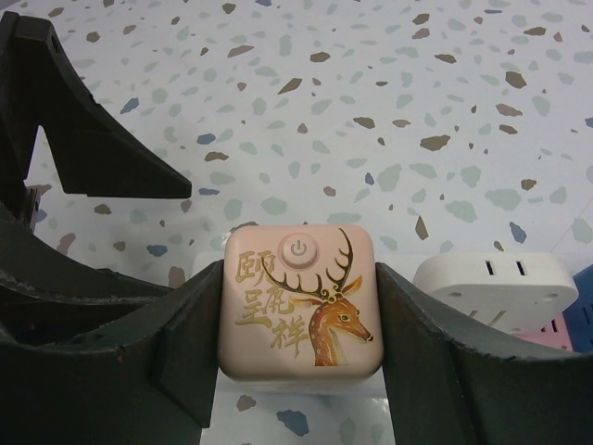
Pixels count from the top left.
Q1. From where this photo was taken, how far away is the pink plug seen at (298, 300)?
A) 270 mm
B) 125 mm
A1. B

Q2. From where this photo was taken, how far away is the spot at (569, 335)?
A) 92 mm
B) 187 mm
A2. B

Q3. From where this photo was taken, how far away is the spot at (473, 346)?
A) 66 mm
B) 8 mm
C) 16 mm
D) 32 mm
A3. A

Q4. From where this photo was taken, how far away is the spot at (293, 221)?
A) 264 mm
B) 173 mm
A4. A

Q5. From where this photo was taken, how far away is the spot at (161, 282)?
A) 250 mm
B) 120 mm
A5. A

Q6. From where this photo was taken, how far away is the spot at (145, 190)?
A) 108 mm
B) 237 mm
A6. B

